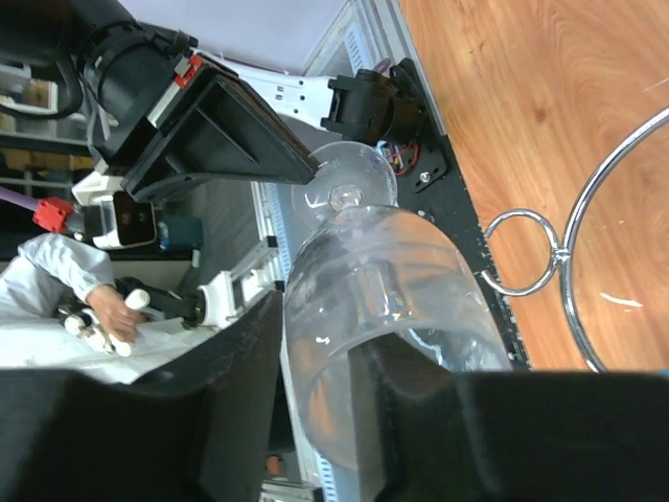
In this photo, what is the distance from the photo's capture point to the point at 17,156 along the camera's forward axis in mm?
4004

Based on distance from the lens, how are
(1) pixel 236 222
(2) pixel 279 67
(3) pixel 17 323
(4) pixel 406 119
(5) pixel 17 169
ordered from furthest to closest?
(5) pixel 17 169
(1) pixel 236 222
(3) pixel 17 323
(2) pixel 279 67
(4) pixel 406 119

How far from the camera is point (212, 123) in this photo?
0.246 m

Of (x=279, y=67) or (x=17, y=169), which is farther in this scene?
(x=17, y=169)

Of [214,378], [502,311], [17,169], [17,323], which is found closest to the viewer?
[214,378]

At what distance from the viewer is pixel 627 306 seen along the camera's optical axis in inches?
14.64

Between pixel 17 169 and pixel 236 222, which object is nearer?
pixel 236 222

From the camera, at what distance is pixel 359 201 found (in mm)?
249

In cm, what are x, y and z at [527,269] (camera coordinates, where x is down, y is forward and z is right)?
(2.4, 45.3, 21.9)

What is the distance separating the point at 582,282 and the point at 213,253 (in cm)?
338.0

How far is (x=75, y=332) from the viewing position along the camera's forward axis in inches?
36.13

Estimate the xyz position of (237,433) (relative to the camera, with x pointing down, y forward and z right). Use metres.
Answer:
(0.034, 0.074, -0.017)

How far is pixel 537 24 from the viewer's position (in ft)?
1.460

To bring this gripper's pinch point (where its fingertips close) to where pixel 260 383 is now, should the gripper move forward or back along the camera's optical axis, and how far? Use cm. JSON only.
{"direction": "back", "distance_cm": 5.3}

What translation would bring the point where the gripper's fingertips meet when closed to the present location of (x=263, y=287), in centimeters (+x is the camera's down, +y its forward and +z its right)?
(7.5, 84.2, -15.8)

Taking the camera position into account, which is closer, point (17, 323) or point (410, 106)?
point (410, 106)

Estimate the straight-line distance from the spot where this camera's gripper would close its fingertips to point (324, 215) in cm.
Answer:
11.2

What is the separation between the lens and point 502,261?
479 mm

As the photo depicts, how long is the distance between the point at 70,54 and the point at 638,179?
1.522 feet

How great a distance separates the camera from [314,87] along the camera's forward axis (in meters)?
0.495

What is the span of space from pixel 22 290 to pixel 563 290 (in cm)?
113.9

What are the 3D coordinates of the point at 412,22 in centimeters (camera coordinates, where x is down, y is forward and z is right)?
(-33.8, 60.5, 12.1)

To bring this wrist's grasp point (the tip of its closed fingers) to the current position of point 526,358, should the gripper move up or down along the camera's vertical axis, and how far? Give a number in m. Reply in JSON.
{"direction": "down", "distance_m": 0.103}

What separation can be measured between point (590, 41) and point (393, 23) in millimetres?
319

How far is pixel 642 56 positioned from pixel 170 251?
3770mm

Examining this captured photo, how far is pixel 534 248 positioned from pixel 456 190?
130mm

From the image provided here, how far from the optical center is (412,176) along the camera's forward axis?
59.1 centimetres
